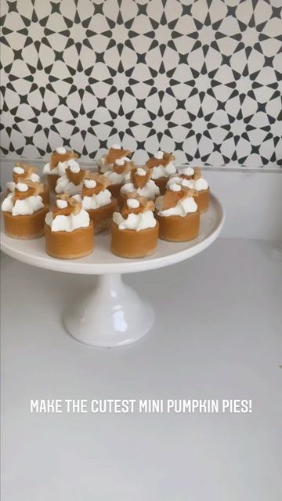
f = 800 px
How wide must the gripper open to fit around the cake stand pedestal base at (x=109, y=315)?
108 millimeters
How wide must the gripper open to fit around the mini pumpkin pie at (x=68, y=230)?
51 millimeters
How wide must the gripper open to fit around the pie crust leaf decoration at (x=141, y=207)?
23 millimeters
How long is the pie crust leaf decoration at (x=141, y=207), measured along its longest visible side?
Around 35 millimeters, longest side.
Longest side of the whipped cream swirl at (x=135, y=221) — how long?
It comes to about 45 millimeters.
